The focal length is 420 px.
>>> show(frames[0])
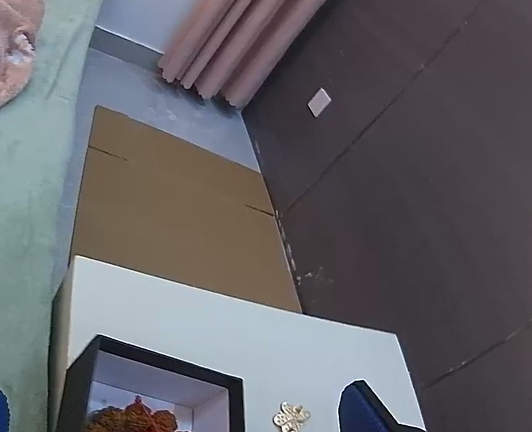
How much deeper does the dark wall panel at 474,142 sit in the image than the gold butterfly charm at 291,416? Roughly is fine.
approximately 59 cm

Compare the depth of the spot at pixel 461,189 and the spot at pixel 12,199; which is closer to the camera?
the spot at pixel 12,199

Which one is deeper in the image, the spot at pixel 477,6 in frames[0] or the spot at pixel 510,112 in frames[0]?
the spot at pixel 477,6 in frames[0]

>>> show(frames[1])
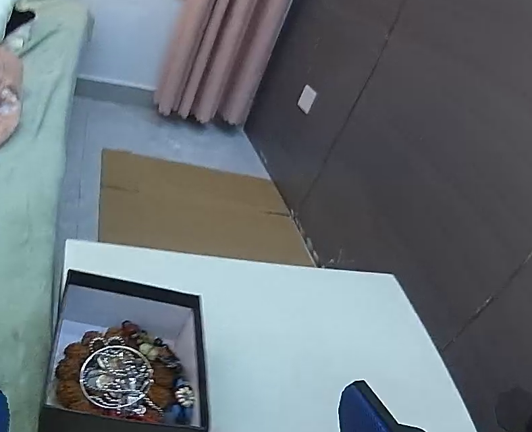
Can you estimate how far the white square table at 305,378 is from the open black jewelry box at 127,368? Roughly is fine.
approximately 18 cm

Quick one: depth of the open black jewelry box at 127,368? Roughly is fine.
approximately 26 cm

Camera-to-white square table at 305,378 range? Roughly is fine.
approximately 37 cm

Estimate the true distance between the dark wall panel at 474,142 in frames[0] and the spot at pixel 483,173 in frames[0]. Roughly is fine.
approximately 9 cm

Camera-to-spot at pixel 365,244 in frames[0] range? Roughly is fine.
approximately 112 cm

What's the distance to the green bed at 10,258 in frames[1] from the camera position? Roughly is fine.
approximately 33 cm

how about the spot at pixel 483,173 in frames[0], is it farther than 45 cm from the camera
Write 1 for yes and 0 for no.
1

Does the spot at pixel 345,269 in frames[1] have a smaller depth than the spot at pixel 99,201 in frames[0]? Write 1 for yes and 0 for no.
0

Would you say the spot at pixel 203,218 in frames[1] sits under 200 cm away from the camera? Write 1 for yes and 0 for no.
1

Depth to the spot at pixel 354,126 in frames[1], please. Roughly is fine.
approximately 128 cm

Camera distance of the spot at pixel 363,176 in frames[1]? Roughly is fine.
approximately 122 cm

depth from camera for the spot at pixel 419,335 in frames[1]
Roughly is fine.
approximately 50 cm

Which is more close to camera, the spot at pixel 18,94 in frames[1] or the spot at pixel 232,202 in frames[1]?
the spot at pixel 18,94 in frames[1]

